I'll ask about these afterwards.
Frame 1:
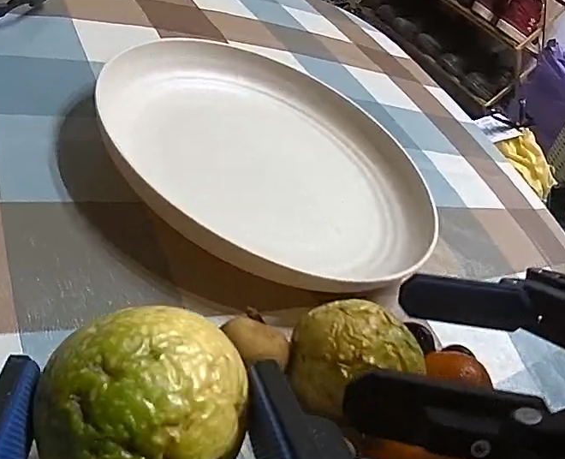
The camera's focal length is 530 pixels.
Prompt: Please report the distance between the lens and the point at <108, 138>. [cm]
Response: 24.8cm

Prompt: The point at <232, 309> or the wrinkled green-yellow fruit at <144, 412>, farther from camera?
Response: the point at <232, 309>

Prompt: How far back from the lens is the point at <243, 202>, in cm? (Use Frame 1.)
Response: 30.5cm

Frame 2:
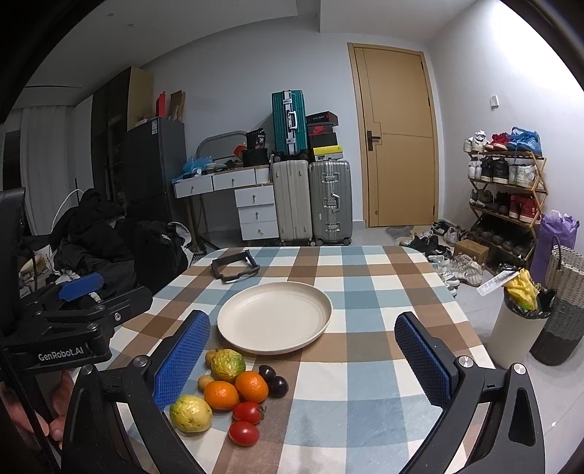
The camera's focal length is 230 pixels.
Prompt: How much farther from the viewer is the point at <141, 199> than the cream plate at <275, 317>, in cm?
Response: 155.8cm

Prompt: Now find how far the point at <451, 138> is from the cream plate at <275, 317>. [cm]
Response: 267.1cm

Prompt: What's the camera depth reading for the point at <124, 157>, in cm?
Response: 178.9cm

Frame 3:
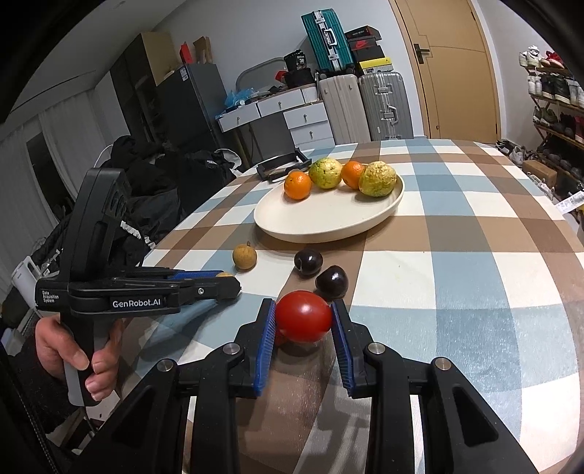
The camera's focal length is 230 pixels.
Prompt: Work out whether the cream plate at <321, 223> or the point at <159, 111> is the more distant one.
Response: the point at <159, 111>

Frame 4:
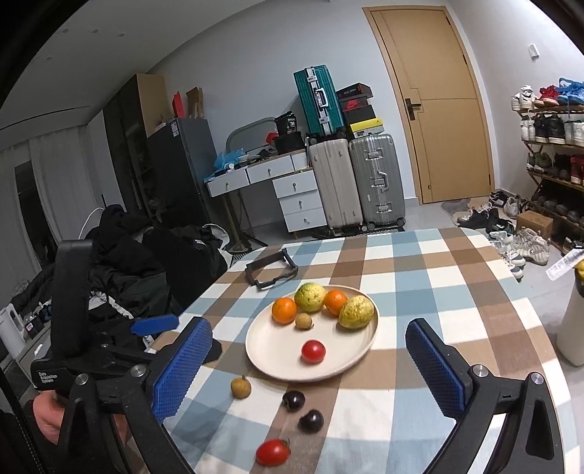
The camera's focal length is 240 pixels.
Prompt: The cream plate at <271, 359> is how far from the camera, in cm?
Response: 31.6cm

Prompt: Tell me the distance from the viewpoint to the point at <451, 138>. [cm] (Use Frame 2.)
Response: 188.1cm

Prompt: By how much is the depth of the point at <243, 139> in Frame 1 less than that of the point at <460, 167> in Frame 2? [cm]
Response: 147.8cm

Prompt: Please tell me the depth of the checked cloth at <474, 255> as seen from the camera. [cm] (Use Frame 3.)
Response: 16.8cm

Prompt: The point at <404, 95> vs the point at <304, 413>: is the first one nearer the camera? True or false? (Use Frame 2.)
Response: false

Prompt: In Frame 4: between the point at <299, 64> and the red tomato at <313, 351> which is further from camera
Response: the point at <299, 64>

